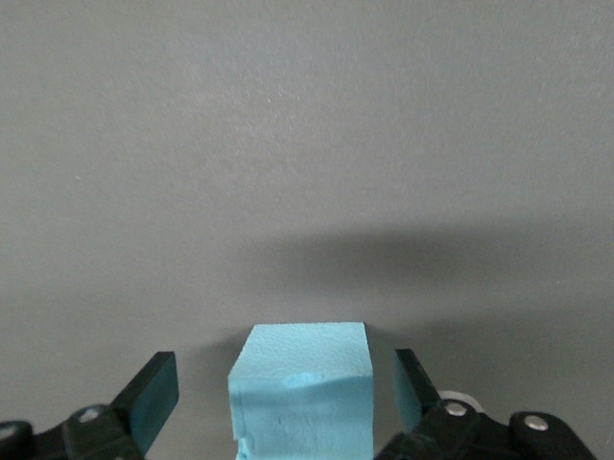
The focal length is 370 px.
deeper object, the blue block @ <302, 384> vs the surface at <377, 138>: surface at <377, 138>
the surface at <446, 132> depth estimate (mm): 180
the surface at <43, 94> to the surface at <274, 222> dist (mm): 136
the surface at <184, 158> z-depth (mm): 189
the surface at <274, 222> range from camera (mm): 191
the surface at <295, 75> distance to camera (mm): 181
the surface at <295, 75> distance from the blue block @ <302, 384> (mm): 141
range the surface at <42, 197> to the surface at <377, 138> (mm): 178
